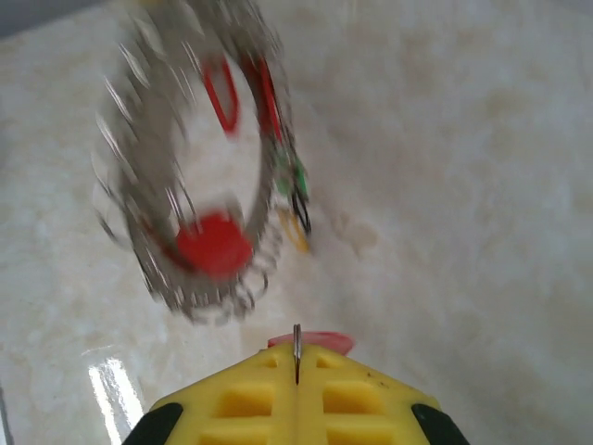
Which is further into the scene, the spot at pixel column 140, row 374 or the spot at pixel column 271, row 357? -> spot at pixel column 140, row 374
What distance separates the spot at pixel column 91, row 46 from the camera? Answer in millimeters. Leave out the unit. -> 468
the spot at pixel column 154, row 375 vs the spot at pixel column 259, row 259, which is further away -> spot at pixel column 259, row 259
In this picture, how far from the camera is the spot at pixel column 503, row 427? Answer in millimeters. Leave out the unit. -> 223
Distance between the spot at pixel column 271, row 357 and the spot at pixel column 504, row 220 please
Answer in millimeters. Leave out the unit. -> 281
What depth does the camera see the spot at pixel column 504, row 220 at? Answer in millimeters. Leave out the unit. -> 299
